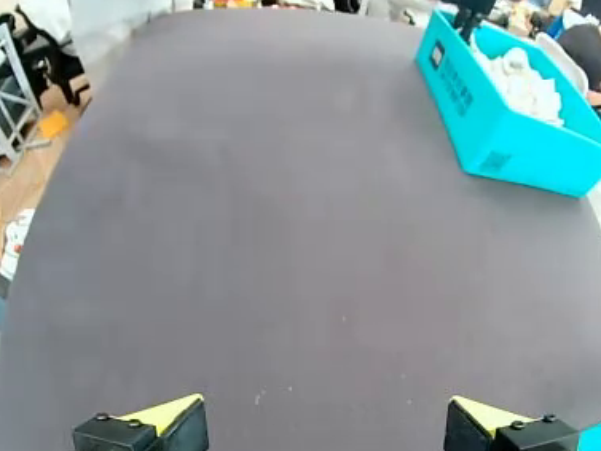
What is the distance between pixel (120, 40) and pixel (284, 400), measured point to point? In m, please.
0.947
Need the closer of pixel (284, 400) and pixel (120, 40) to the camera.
pixel (284, 400)
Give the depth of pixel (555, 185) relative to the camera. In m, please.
0.474
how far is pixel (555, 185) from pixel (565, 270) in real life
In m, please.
0.168
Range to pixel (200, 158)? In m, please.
0.444
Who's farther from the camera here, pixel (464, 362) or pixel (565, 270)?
pixel (565, 270)
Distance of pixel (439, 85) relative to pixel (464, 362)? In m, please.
0.488
